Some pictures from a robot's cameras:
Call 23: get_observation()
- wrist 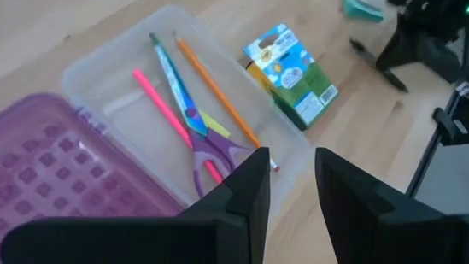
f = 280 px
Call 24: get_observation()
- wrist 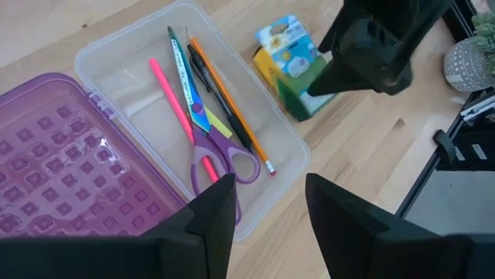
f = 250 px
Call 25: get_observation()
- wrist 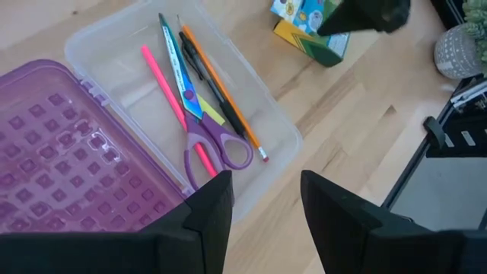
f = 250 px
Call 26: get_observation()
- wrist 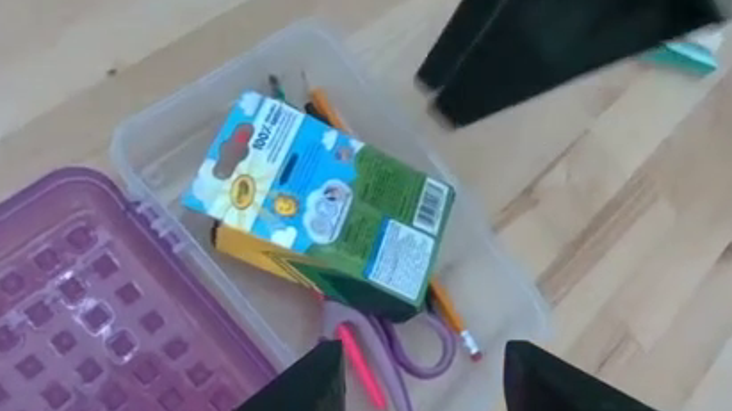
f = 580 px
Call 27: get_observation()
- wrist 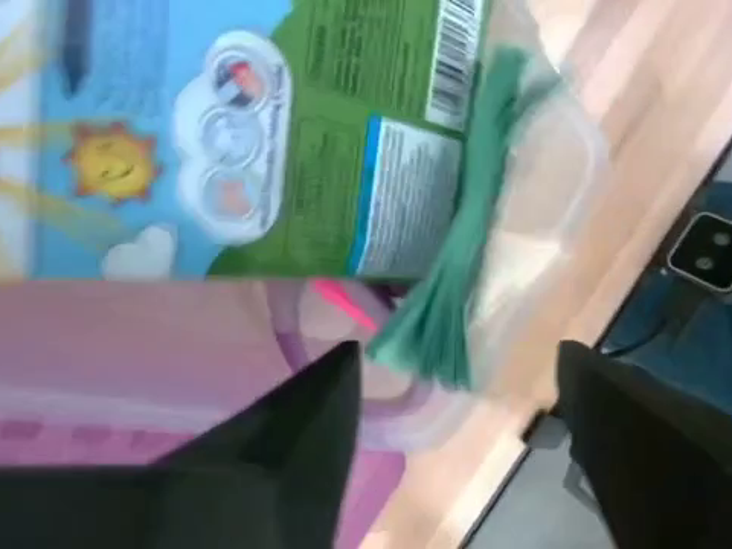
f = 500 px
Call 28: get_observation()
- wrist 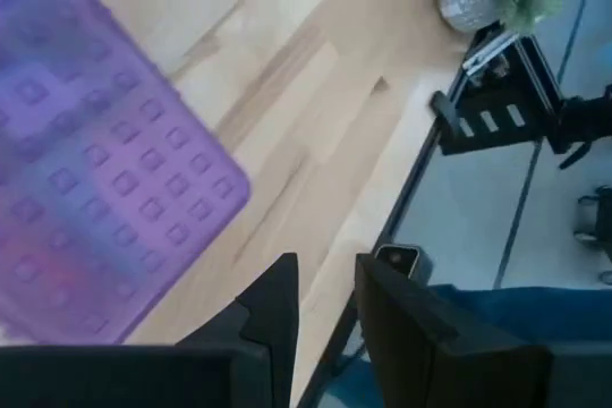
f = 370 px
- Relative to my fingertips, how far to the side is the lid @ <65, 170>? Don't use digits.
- left: eleven centimetres
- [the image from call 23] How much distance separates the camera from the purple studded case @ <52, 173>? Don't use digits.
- twenty-three centimetres
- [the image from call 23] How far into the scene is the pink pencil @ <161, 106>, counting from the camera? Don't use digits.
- twenty-seven centimetres
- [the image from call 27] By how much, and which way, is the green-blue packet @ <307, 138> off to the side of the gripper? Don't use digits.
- left: three centimetres
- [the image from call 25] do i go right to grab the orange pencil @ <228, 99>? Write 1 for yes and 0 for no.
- 0
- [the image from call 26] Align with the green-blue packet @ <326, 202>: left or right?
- left
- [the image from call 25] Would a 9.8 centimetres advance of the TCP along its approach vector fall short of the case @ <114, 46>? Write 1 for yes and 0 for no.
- 1
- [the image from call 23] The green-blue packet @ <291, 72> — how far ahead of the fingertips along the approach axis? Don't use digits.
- twenty-two centimetres
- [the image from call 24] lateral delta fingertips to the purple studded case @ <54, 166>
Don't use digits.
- left: eighteen centimetres
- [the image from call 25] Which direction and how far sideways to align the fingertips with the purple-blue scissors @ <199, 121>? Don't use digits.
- left: six centimetres
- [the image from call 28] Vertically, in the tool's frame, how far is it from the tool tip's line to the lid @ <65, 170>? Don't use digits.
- up: two centimetres
